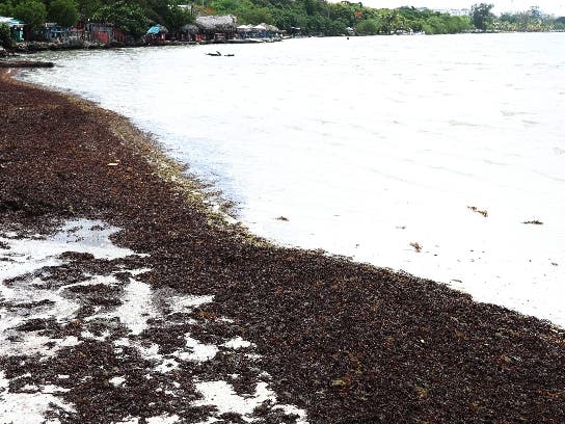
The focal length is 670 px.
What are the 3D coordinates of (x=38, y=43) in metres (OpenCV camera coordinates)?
(-28.06, -19.45, 73.44)

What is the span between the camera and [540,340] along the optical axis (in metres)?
5.55

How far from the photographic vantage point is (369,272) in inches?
271

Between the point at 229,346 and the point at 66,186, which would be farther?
the point at 66,186

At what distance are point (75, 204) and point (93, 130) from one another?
25.2 ft

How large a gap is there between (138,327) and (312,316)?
1.42 metres

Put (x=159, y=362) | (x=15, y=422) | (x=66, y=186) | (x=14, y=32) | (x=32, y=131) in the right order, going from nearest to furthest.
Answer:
(x=15, y=422) → (x=159, y=362) → (x=66, y=186) → (x=32, y=131) → (x=14, y=32)

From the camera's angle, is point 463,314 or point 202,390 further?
point 463,314

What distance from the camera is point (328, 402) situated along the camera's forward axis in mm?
4302

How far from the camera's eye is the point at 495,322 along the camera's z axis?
5801mm

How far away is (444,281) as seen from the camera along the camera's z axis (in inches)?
275

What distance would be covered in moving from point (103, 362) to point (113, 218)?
4.03 meters

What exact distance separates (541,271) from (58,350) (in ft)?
17.0

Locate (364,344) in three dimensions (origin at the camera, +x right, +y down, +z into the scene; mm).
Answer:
(589, 979, 5134)

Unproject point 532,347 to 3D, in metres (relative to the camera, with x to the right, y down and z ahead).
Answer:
(1.86, 1.02, 5.37)

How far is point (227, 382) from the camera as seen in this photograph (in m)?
4.50

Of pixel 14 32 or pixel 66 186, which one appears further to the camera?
pixel 14 32

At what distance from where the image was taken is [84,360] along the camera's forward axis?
462 centimetres

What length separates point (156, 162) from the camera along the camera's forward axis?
41.9ft

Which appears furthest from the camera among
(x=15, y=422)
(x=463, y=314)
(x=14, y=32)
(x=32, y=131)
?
(x=14, y=32)

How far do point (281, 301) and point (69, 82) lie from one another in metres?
30.3

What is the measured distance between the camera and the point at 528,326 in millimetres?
5797

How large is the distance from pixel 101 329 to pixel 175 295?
3.16 feet
